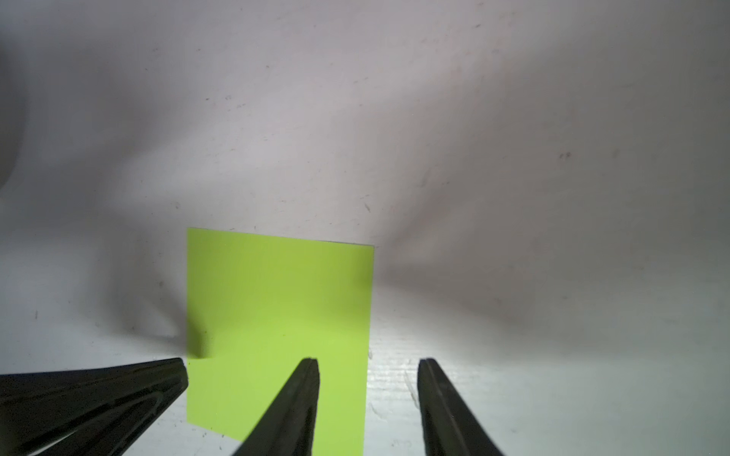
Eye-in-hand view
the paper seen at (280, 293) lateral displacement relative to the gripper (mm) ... left by 48
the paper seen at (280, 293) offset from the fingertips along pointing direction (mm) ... 47
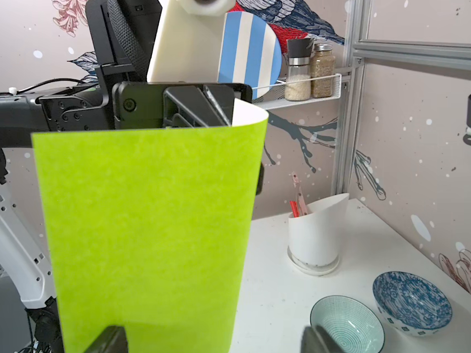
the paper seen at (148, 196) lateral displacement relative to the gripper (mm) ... left by 20
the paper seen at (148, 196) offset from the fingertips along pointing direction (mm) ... 11
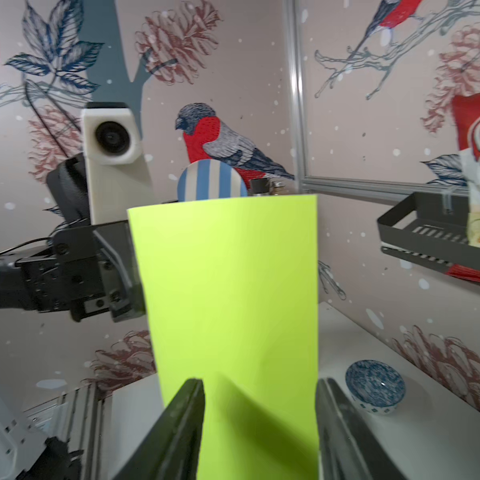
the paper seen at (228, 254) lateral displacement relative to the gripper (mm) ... left by 11
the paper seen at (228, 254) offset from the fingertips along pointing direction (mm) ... 17
